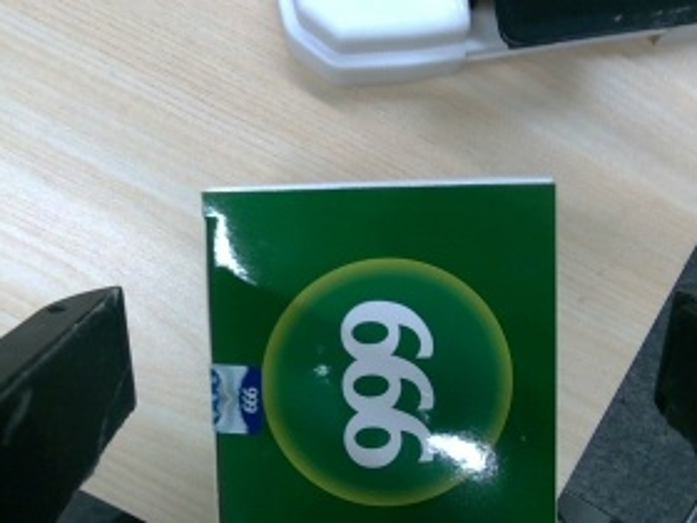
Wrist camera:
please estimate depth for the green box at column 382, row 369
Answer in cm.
11 centimetres.
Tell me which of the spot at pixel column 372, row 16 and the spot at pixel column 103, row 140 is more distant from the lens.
The spot at pixel column 103, row 140.
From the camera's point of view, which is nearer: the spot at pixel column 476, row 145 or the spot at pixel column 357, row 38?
The spot at pixel column 357, row 38.
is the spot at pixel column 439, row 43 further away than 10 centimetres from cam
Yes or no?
Yes.
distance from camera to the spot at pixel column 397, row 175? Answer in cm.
19 centimetres.
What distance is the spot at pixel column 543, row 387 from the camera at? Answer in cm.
12 centimetres.
